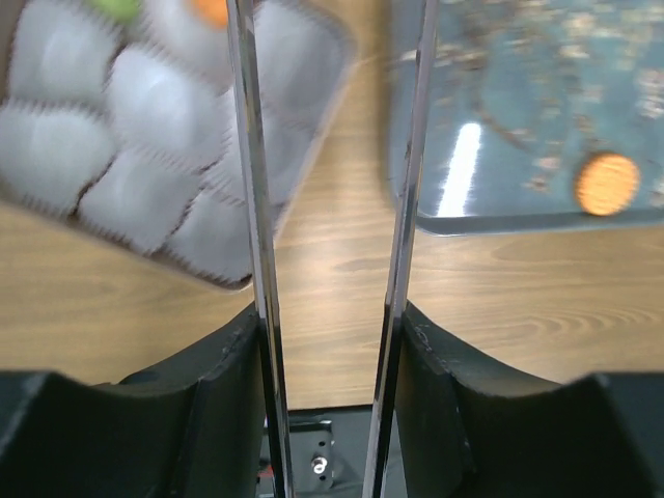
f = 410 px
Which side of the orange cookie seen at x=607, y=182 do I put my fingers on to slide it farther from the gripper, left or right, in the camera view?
left

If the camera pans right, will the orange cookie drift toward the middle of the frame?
yes

